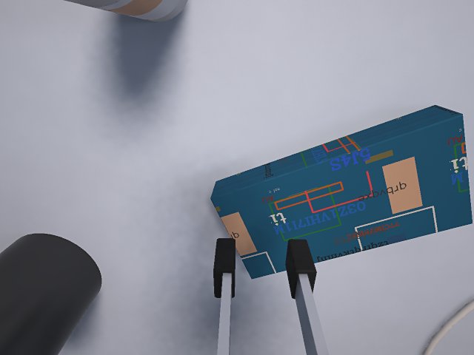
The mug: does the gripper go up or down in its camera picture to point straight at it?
down
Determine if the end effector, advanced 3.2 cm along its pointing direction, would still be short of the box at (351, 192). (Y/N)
Y
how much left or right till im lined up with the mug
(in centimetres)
15.5 to the left
